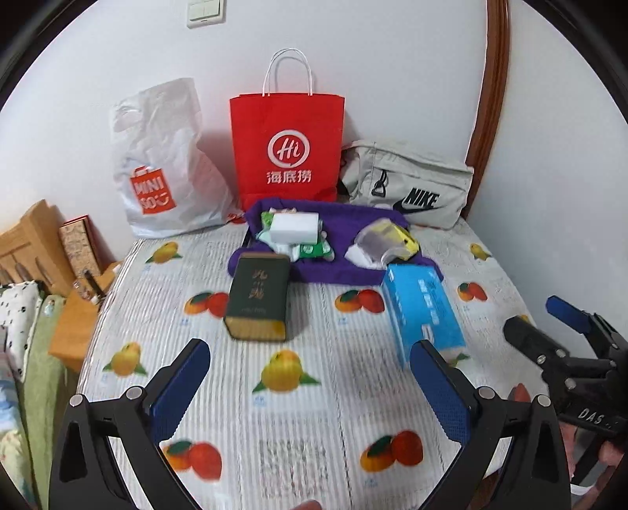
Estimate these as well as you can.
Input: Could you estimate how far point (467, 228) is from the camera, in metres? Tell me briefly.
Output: Point (467, 228) is at a depth of 0.59 meters.
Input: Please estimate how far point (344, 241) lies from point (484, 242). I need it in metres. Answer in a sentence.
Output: The direct distance between point (344, 241) and point (484, 242) works out to 0.56 meters.
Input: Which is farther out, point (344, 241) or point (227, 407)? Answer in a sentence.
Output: As for point (344, 241) and point (227, 407), the farther away is point (344, 241).
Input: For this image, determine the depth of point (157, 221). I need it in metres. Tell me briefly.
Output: The distance between the lens and point (157, 221) is 0.42 meters.
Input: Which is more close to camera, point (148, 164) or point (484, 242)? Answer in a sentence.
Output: Comparing how far point (148, 164) and point (484, 242) are from the camera, the nearer is point (148, 164).
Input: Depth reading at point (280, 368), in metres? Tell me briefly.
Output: The photo places point (280, 368) at a depth of 0.30 meters.
